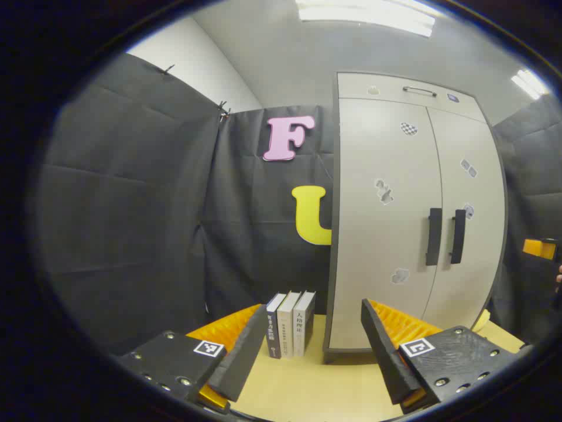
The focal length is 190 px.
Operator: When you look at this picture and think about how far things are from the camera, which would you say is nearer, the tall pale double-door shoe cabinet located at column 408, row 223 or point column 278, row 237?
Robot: tall pale double-door shoe cabinet located at column 408, row 223
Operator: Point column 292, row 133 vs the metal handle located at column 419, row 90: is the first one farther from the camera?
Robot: yes
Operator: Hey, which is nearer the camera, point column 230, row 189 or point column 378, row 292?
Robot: point column 378, row 292
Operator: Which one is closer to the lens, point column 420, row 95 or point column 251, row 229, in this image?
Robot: point column 420, row 95
